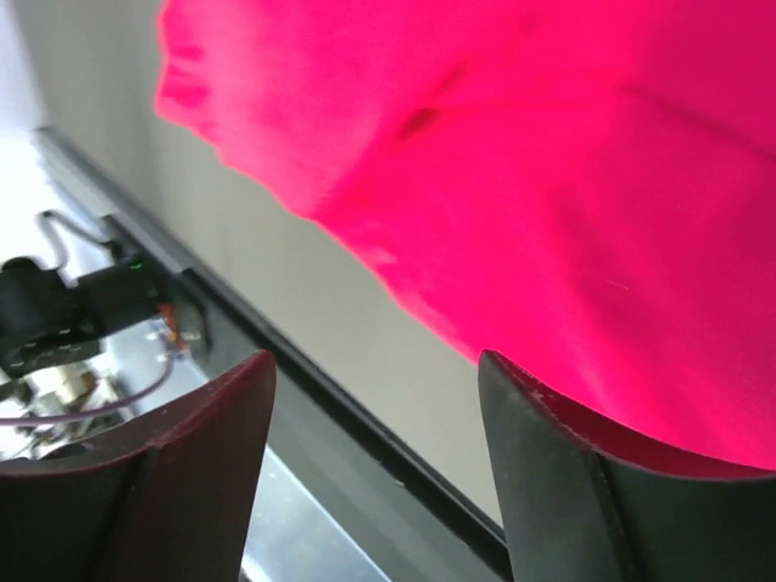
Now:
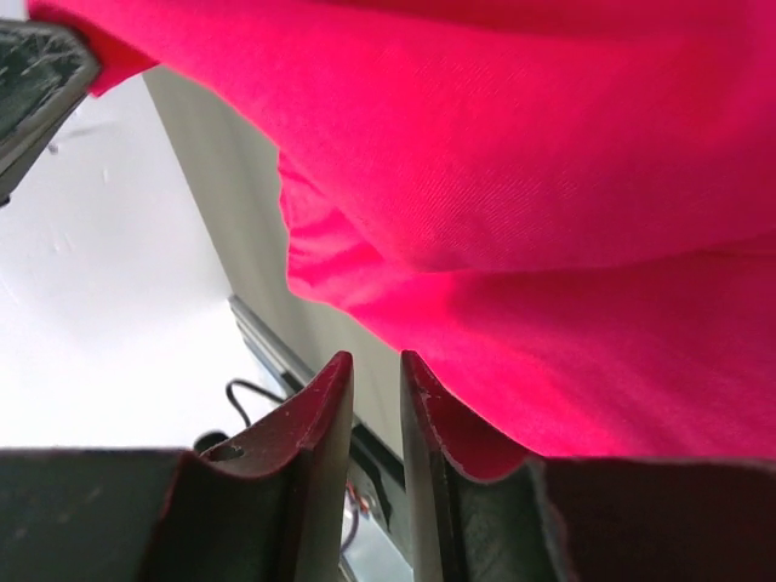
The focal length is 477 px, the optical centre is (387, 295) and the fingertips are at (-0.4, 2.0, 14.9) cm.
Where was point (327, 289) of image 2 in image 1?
[200, 112]
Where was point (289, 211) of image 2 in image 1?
[174, 29]
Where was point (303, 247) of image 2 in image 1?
[186, 69]
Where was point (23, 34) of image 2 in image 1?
out of view
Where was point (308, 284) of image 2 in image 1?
[181, 106]
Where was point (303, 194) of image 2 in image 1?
[200, 13]
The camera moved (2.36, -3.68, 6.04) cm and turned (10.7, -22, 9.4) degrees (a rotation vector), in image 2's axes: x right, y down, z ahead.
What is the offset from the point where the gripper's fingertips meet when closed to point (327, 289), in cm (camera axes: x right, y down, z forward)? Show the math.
Same point in image 1: (200, 112)
Lens distortion: small
Without the rotation = (200, 112) rotated by (-10.7, 22, -9.4) degrees = (379, 233)
Parallax in y = 233 − 289 = -56 px
Pixels from centre = 233 − 295 = -62 px
Depth = (focal length × move down − pixels from centre × move ahead) / parallax = (477 × (-3.68) − (-62) × 6.04) / (-56) = (-1755.36 − (-374.48)) / (-56) = -1380.88 / (-56) = 24.7 cm
Right of the camera = (x − centre x) × depth / focal length = (327 − 387) × 24.7 / 477 = -3.1 cm
Down from the camera = (y − centre y) × depth / focal length = (289 − 295) × 24.7 / 477 = -0.3 cm
Offset = (right, down, depth) − fingertips = (-3.1, -0.3, 24.7) − (-0.4, 2.0, 14.9) = (-2.7, -2.3, 9.8) cm
Is that point where the fingertips would close? no
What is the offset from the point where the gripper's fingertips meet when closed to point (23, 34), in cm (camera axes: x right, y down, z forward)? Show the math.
Same point in image 1: out of view, so can't triangulate
Estimated depth ≈ 13.2 cm
Right of the camera = (x − centre x) × depth / focal length = (23 − 387) × 13.2 / 477 = -10.1 cm
Down from the camera = (y − centre y) × depth / focal length = (34 − 295) × 13.2 / 477 = -7.2 cm
Offset = (right, down, depth) − fingertips = (-10.1, -7.2, 13.2) − (-0.4, 2.0, 14.9) = (-9.7, -9.2, -1.7) cm
Is that point where the fingertips would close? no
